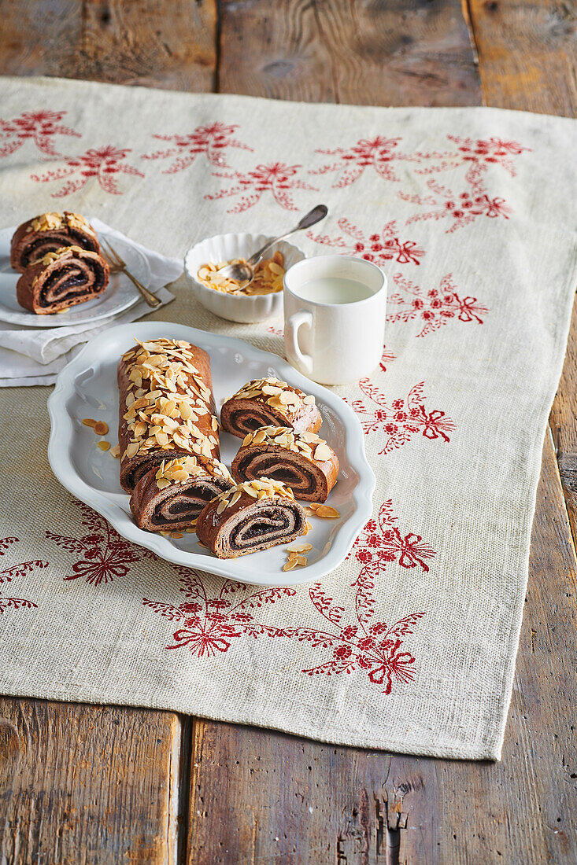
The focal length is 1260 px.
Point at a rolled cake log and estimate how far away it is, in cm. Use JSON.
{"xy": [164, 406], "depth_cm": 104.0}
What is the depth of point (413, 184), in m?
1.441
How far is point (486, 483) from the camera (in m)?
1.061
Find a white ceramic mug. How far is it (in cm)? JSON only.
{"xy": [334, 323], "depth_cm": 110.7}
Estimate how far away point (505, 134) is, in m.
1.546
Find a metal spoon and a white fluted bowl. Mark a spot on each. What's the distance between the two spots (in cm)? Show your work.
Metal spoon: at (254, 259), depth ≈ 124.6 cm
White fluted bowl: at (226, 253), depth ≈ 126.8 cm
Offset in the image plane ≈ 3.0 cm
Depth offset = 126.8 − 124.6 = 2.2 cm
Total distance = √(offset in the image plane² + depth offset²) = √(3.0² + 2.2²) = 3.7 cm
